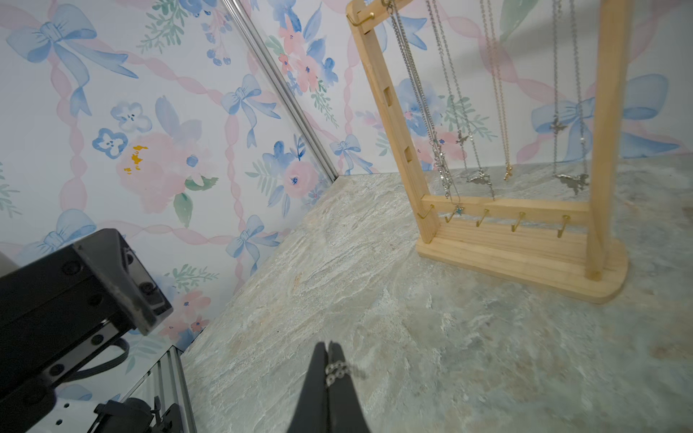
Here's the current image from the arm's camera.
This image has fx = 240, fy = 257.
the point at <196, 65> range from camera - 65.6 centimetres
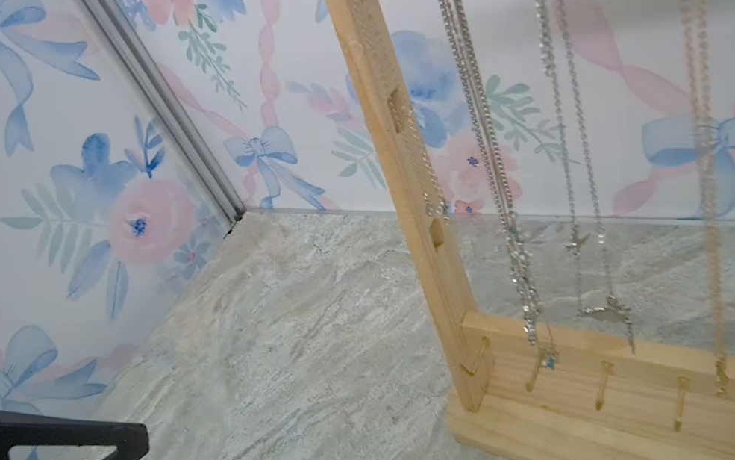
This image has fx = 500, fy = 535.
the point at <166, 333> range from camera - 67.6 centimetres
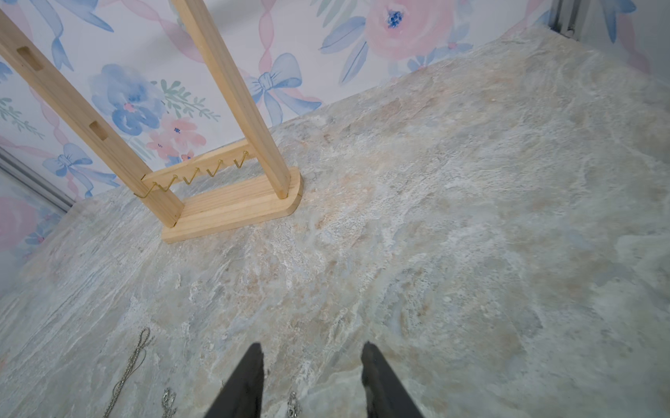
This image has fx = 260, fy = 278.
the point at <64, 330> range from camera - 36.6 centimetres
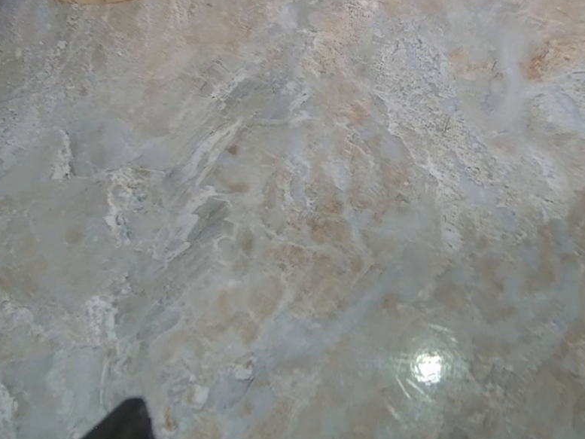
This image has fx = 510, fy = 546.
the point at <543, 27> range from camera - 20.4 centimetres
